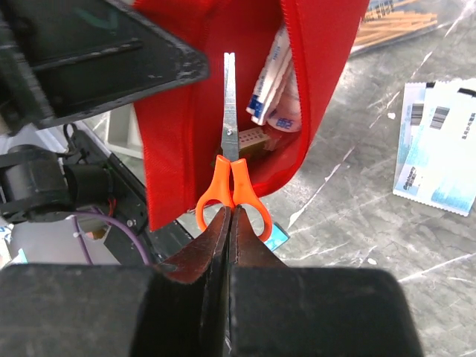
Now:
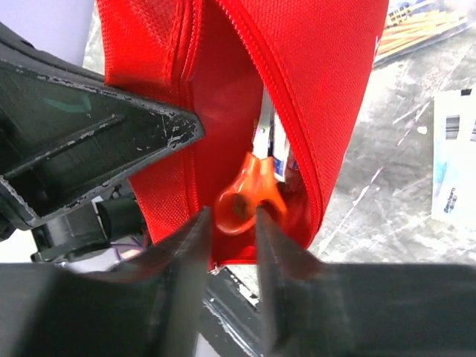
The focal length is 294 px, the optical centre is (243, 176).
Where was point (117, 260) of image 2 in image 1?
[76, 233]
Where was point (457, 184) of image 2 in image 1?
[416, 164]
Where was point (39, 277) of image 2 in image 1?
on the gripper
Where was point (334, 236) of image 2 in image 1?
[304, 210]
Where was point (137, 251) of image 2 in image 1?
[100, 223]
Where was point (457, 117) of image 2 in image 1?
[422, 105]
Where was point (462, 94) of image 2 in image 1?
[427, 86]
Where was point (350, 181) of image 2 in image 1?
[324, 159]
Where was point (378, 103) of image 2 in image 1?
[356, 88]
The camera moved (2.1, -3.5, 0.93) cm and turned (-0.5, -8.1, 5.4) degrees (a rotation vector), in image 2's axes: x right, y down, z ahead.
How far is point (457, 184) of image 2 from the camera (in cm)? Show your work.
Same point in image 1: (416, 164)
Lens distortion: small
Corrected for the turn = (416, 164) rotated by (0.5, 8.1, -5.4) degrees = (475, 140)
Parallax in y = 140 − 184 = -44 px
Pixels from centre = 140 − 176 = -36 px
Depth = (focal length × move down − pixels from centre × move ahead) ÷ parallax = (294 × (-3.5) − (-36) × 0.93) ÷ (-44) = (-1029 − (-33.48)) ÷ (-44) = -995.52 ÷ (-44) = 22.6 cm
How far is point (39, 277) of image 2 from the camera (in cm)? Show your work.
Same point in image 1: it moves with the camera, so can't triangulate
Depth by eye ≈ 3.3 cm
